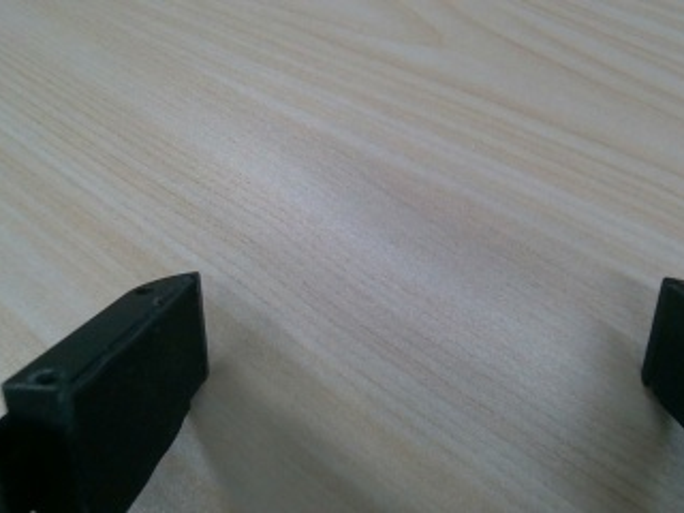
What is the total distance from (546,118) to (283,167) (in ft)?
0.245

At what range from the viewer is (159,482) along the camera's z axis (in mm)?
93

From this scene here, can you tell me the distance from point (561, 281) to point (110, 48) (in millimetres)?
150

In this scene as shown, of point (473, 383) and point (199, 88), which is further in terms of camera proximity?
point (199, 88)

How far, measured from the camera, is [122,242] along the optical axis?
4.64 inches

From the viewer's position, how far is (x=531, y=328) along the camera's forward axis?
0.329 ft

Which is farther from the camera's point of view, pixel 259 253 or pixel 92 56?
pixel 92 56

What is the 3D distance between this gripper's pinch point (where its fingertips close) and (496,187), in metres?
0.036

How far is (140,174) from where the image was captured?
127 mm

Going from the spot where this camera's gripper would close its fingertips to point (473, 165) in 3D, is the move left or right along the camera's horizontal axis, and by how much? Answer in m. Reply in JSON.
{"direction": "right", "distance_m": 0.018}

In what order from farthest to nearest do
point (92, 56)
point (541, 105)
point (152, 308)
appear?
point (92, 56) > point (541, 105) > point (152, 308)

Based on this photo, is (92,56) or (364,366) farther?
(92,56)

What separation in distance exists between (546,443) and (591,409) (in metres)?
0.012

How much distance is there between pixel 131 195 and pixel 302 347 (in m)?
0.062

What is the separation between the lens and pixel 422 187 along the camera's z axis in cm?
11.9

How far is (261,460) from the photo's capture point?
93 mm

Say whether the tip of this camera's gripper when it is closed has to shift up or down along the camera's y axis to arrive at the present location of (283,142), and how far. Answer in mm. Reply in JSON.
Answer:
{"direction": "up", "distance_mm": 40}

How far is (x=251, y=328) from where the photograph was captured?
105mm

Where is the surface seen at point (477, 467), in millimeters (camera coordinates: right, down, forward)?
(27, 41, 89)

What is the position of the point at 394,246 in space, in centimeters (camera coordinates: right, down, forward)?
(1.3, -0.2, 11.2)

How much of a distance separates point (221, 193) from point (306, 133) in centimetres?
2.9

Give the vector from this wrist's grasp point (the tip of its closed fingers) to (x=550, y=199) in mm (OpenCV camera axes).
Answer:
(36, -23, 3)

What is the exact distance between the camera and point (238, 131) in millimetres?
131

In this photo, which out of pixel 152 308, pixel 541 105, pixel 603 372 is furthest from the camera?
pixel 541 105

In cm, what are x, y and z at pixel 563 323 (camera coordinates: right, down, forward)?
(5.0, 1.5, 10.0)

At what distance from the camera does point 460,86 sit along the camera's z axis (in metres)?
0.134
